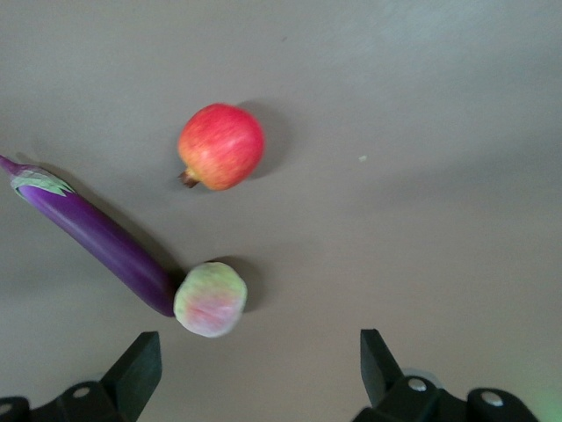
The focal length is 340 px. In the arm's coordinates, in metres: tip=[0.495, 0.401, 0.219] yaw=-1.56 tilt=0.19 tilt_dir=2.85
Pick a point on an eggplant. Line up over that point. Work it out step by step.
Eggplant: at (97, 238)
Where the gripper would land: (282, 209)
Gap right in the image ≈ -0.187 m
Gap up in the image ≈ -0.019 m
Image right, in the arm's axes = (cos(yaw), sin(yaw)) = (cos(-1.56), sin(-1.56)) = (0.011, -1.000)
Image up, in the arm's axes = (-sin(yaw), cos(yaw)) = (1.000, 0.011)
Move = gap right × image right + gap up × image up = -0.187 × (0.011, -1.000) + (-0.019) × (1.000, 0.011) = (-0.021, 0.187) m
Goal = tip + move = (0.495, 0.401) + (-0.021, 0.187) = (0.474, 0.588) m
Length of the move = √((-0.021)² + 0.187²) = 0.188 m
Already lined up (within 0.02 m)? 0.188 ≥ 0.02, so no
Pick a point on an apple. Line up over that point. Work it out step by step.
Apple: at (221, 146)
Where the gripper would land: (282, 209)
Gap right in the image ≈ -0.046 m
Gap up in the image ≈ 0.076 m
Image right, in the arm's axes = (cos(yaw), sin(yaw)) = (cos(-1.56), sin(-1.56)) = (0.011, -1.000)
Image up, in the arm's axes = (-sin(yaw), cos(yaw)) = (1.000, 0.011)
Move = gap right × image right + gap up × image up = -0.046 × (0.011, -1.000) + 0.076 × (1.000, 0.011) = (0.075, 0.047) m
Goal = tip + move = (0.495, 0.401) + (0.075, 0.047) = (0.570, 0.448) m
Length of the move = √(0.075² + 0.047²) = 0.089 m
Already lined up (within 0.02 m)? 0.089 ≥ 0.02, so no
